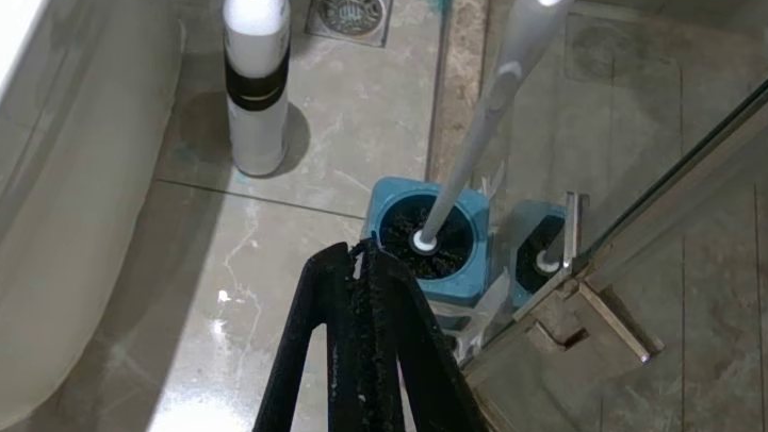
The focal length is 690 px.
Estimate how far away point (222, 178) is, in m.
0.774
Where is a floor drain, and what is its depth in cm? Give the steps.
Pixel: (348, 11)
Edge pixels: (311, 1), (388, 15)
Span in pixels = √((388 - 311)² + (15 - 1)²) = 78 px
True span ≈ 9.9 cm
Depth = focal length × true span / span in pixels = 690 × 9.9 / 78 = 87.6 cm
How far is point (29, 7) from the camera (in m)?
0.359
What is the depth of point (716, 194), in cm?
29.0
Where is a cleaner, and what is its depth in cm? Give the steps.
Pixel: (258, 0)
Edge pixels: (225, 58), (288, 58)
Span in pixels = 288 - 225 = 63 px
True span ≈ 5.6 cm
Depth = focal length × true span / span in pixels = 690 × 5.6 / 63 = 61.3 cm
